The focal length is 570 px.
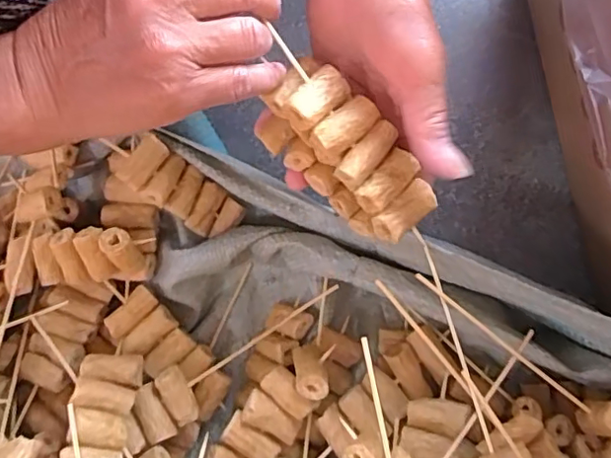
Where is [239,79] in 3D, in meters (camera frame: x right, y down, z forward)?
(-0.032, -0.073, 0.271)

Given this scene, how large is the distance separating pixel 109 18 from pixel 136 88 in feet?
0.105

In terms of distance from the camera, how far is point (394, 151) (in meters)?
0.314

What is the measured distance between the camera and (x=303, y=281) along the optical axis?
46.2cm

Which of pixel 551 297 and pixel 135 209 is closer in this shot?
pixel 551 297

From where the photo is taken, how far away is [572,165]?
17.51 inches

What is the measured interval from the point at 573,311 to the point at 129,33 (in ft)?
0.914

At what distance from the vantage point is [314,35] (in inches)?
12.61

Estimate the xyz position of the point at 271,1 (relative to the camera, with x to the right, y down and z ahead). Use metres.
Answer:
(-0.017, -0.117, 0.281)

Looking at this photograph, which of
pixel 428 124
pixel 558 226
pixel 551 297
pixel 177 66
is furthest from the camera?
pixel 558 226

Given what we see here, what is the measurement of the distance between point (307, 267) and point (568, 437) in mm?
196

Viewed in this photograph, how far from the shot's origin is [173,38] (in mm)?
245

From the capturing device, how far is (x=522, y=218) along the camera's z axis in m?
0.464

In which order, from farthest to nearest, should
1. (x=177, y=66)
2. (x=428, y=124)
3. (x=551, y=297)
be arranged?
(x=551, y=297) > (x=428, y=124) > (x=177, y=66)

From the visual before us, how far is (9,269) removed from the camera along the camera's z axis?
1.397 ft

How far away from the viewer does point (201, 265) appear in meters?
0.427

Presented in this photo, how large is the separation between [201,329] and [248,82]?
0.798 feet

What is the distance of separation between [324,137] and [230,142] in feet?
0.694

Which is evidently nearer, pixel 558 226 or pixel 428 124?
pixel 428 124

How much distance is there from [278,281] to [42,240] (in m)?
0.173

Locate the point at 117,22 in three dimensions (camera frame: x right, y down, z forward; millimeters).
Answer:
(-81, -90, 241)

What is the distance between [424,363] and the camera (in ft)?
1.357

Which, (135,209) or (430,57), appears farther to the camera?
(135,209)
